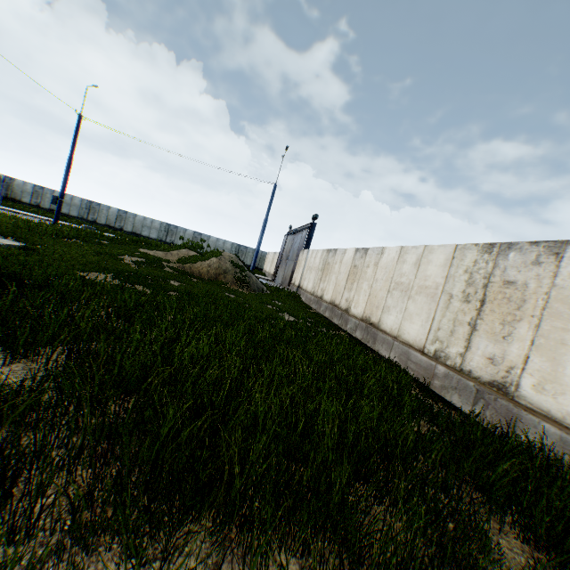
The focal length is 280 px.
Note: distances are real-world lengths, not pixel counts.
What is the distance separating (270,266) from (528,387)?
34838 millimetres

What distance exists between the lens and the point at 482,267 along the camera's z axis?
21.0ft

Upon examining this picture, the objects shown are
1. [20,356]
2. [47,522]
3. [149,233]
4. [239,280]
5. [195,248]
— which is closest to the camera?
[47,522]

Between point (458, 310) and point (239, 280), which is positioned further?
point (239, 280)

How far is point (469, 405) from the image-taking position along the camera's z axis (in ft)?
19.0

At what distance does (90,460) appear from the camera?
2.28m

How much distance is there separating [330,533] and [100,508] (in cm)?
173

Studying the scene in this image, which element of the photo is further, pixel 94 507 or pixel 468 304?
pixel 468 304

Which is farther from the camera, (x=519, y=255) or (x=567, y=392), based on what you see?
(x=519, y=255)

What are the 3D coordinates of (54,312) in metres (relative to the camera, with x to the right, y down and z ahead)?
(-3.60, 0.43, 4.46)

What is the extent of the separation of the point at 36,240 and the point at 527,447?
15.7 meters

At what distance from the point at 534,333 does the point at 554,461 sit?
2.19 metres

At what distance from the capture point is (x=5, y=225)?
11.6 meters

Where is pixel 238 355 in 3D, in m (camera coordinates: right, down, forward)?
(-0.85, 1.29, 5.20)

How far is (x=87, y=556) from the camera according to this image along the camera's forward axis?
5.66 ft

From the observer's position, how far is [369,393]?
5.32 m

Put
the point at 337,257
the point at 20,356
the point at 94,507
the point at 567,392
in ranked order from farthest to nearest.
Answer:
1. the point at 337,257
2. the point at 567,392
3. the point at 20,356
4. the point at 94,507

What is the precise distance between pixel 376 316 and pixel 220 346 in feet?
22.0

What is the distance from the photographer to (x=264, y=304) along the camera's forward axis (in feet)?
43.0

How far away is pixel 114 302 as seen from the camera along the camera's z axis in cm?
630

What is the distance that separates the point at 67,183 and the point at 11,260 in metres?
15.0

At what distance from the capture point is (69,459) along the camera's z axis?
6.73ft

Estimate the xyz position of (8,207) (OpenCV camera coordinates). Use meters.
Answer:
(-29.06, -8.19, 29.95)
